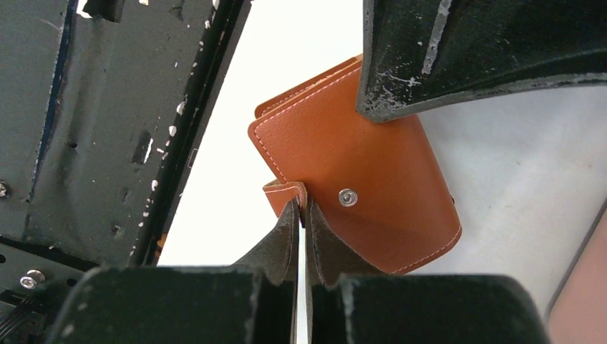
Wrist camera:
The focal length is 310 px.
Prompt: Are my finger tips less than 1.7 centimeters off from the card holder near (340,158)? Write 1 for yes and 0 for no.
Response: 0

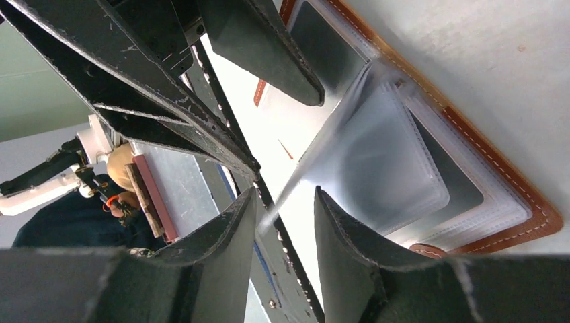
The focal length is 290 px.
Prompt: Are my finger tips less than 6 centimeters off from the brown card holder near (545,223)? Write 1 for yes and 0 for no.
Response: 0

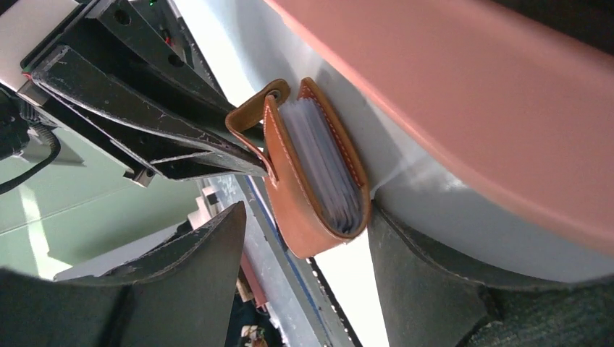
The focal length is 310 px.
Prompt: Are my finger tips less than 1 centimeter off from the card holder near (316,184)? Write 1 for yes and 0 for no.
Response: 0

